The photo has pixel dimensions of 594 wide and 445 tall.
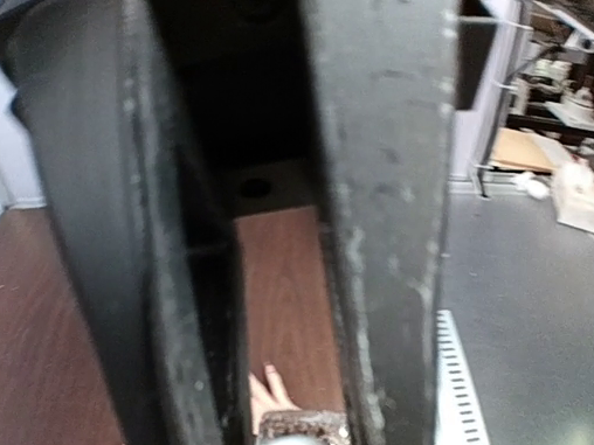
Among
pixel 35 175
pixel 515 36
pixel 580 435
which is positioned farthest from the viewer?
pixel 35 175

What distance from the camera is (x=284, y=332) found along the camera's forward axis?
1.573 feet

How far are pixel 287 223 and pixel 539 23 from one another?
0.563 m

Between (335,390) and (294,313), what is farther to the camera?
(294,313)

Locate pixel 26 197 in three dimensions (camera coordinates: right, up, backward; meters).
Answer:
(-0.592, 0.063, -0.724)

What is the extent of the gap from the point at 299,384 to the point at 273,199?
374mm

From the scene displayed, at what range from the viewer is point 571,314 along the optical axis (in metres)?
0.482

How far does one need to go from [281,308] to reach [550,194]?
62.2 centimetres

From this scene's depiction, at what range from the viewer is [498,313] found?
1.614 ft

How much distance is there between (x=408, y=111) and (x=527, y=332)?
547mm

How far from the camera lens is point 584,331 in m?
0.458

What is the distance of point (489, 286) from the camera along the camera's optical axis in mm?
531

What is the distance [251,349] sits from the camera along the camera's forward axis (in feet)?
1.500

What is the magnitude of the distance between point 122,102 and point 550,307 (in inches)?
24.39

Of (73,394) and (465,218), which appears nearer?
(73,394)

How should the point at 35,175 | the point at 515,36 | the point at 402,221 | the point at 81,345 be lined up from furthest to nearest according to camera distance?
the point at 35,175 → the point at 515,36 → the point at 81,345 → the point at 402,221

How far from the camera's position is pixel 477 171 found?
72.9 centimetres

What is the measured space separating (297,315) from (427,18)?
48.1 centimetres

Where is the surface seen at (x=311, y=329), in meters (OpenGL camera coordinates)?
(0.018, -0.135, -0.481)

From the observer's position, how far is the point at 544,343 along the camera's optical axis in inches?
17.61

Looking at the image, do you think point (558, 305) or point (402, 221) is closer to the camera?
point (402, 221)

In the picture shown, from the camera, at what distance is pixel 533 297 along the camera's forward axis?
1.683 feet

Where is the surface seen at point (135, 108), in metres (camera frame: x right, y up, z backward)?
(-0.020, 0.014, -0.044)
